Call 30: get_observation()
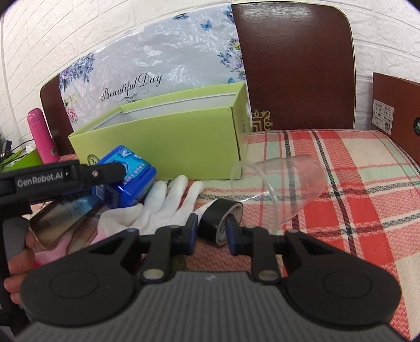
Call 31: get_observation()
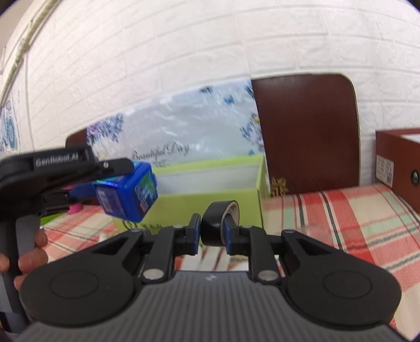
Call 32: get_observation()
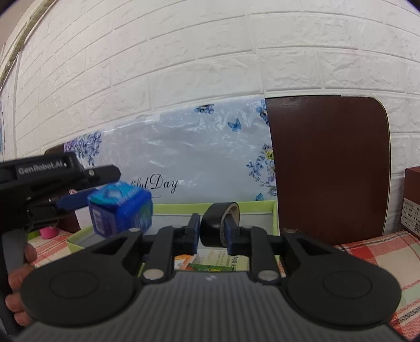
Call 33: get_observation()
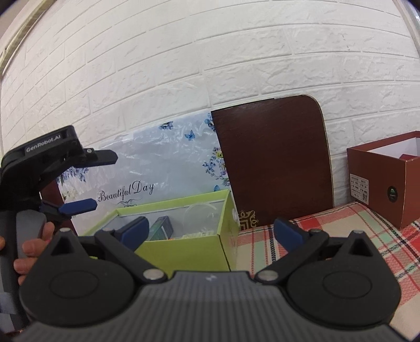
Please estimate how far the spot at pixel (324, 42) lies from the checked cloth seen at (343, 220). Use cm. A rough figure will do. 38cm
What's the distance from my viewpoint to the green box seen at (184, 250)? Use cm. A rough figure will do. 23cm
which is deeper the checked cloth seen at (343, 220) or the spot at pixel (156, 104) the spot at pixel (156, 104)
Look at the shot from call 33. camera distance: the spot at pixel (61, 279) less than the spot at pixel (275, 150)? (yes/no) yes
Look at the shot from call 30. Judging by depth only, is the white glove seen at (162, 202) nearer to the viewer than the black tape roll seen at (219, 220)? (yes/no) no
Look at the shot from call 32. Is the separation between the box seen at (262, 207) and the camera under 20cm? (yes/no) no
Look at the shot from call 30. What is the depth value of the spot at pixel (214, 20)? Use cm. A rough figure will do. 27cm
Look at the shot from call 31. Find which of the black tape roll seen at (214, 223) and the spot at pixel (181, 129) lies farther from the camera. the spot at pixel (181, 129)
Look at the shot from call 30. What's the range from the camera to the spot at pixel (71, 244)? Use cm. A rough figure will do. 18cm
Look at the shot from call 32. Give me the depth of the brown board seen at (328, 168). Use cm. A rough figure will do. 26cm
